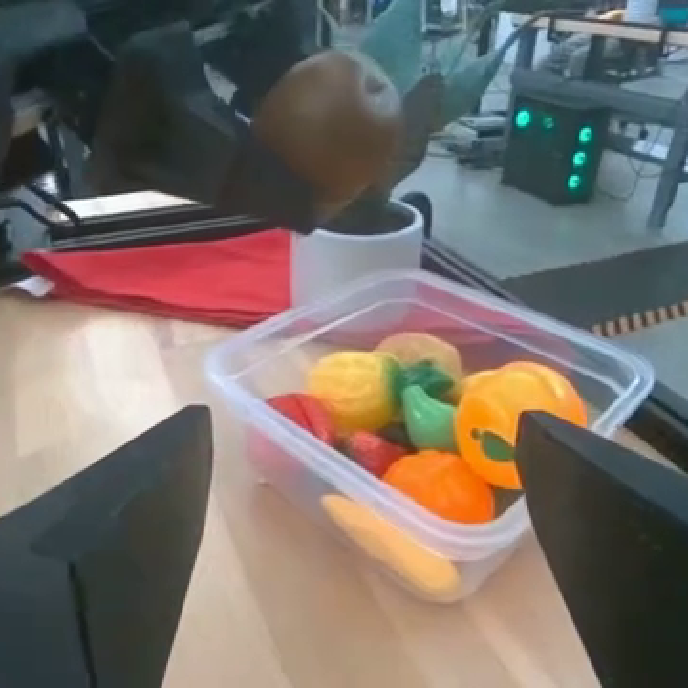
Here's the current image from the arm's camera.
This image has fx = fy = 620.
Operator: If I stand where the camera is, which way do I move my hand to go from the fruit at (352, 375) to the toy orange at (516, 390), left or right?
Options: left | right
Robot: right
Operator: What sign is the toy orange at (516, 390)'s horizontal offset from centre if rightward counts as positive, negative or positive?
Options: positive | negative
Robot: positive
